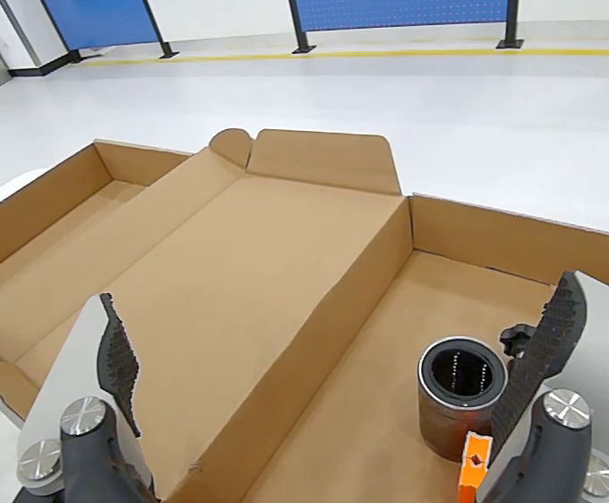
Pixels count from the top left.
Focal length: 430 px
What's the camera depth reading for the open cardboard box seen at column 537, row 247? (Unit: m) Digits only.
0.35

Can you tell how far the surface at column 475, row 4 is from the camera? (Unit: m) Digits only.
2.44

How far away from the viewer does the dark cylinder seen at column 458, row 398 sit? (Unit: m) Digits only.
0.23

the depth at the surface at column 4, row 71? (Unit: m) Digits only.
4.50

How far off is the open cardboard box seen at column 537, row 247 from the dark cylinder seen at column 458, row 398? (Unit: m) Digits only.
0.18

Between the surface at column 448, row 138 and the surface at column 214, row 62, which is further from where the shot was taken?
surface at column 214, row 62

